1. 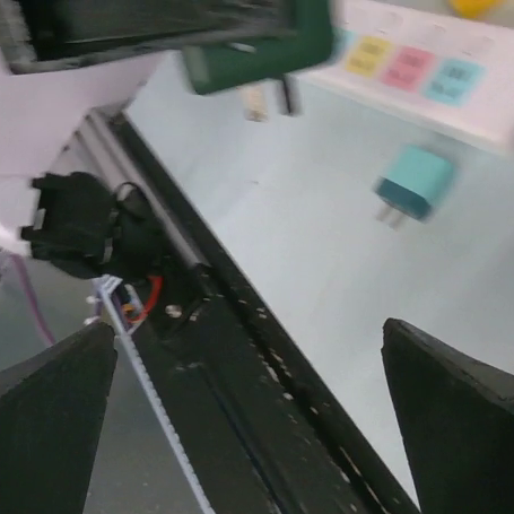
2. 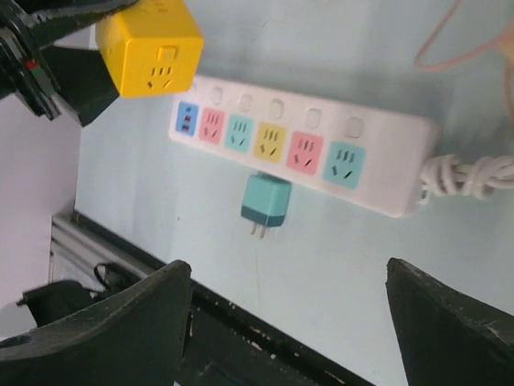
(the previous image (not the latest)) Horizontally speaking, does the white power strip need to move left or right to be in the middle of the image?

left

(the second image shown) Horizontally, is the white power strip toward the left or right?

right

